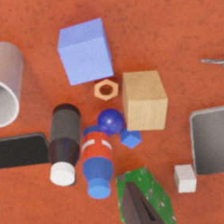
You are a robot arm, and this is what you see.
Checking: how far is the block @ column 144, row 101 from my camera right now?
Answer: Approximately 37.1 centimetres
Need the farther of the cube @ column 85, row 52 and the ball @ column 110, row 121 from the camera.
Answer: The ball
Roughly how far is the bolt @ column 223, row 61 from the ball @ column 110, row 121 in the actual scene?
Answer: Approximately 16.5 centimetres
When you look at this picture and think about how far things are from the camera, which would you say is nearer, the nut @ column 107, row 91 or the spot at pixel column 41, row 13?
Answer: The spot at pixel column 41, row 13
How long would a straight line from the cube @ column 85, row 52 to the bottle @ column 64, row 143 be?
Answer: Approximately 12.6 centimetres
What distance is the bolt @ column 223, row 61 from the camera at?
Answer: Approximately 41.2 centimetres
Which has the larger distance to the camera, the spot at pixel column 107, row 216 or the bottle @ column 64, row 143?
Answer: The spot at pixel column 107, row 216
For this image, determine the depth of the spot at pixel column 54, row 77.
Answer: Approximately 41.2 centimetres
